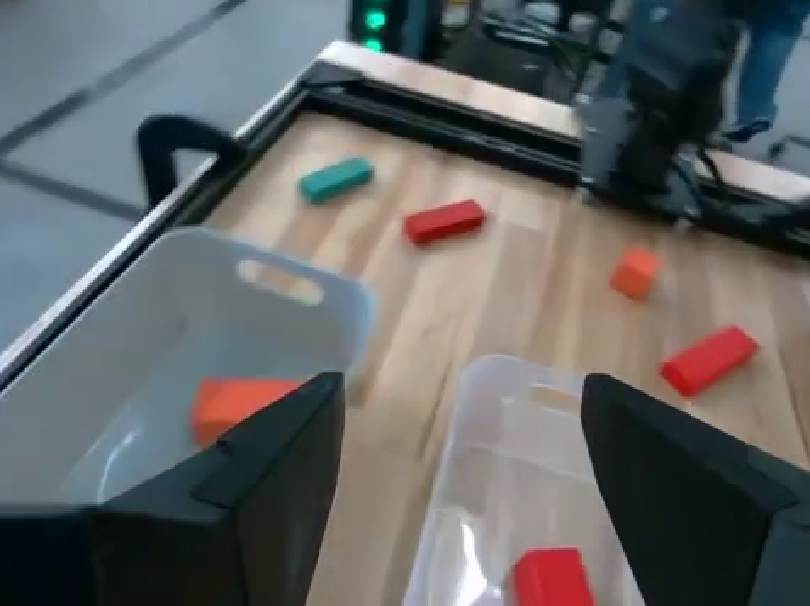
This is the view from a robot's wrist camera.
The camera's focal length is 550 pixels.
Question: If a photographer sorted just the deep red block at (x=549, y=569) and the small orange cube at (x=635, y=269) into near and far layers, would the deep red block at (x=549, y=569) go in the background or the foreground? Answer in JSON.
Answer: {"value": "the foreground"}

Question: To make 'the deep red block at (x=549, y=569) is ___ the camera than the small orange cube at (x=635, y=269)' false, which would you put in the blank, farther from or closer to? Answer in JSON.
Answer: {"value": "farther from"}

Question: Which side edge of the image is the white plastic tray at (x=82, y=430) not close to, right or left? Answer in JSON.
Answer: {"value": "right"}

